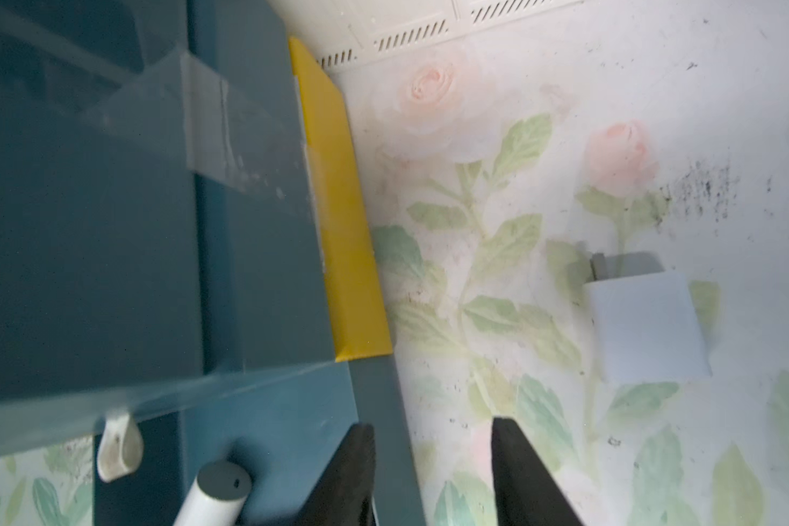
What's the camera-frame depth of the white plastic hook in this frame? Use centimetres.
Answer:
15.3 centimetres
